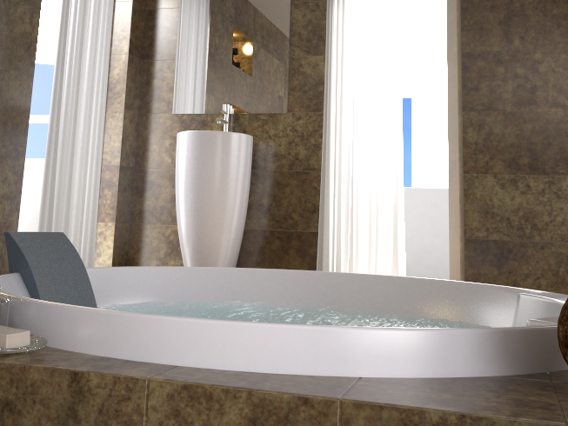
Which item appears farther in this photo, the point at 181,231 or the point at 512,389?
the point at 181,231

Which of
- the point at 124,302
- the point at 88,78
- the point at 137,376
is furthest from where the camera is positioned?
the point at 88,78

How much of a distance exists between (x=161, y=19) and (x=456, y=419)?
4.13 metres

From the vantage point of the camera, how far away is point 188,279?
120 inches

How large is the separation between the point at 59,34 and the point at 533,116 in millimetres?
2661

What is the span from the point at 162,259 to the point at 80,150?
0.98 meters

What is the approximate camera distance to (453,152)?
4470mm

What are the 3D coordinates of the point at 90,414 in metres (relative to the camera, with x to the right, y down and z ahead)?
(-0.34, 0.34, 1.39)

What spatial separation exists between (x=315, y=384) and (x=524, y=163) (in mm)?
3219

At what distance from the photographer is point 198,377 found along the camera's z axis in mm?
1380

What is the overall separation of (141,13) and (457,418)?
415 cm

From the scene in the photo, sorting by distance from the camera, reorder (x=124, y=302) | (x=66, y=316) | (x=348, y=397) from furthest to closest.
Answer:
(x=124, y=302)
(x=66, y=316)
(x=348, y=397)

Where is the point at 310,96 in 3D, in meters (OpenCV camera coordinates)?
(0.16, -0.72, 4.60)

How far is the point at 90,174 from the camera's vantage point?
4.28 meters

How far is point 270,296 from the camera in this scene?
3.11 m

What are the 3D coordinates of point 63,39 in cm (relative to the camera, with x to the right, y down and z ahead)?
(-118, -91, 388)

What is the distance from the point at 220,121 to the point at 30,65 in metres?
1.26

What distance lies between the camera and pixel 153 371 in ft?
4.64

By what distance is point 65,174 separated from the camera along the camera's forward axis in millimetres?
4013

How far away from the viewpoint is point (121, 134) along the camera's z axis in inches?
186

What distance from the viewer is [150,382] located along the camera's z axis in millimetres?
1359

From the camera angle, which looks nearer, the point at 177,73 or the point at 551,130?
the point at 551,130

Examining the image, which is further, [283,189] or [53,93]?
[283,189]
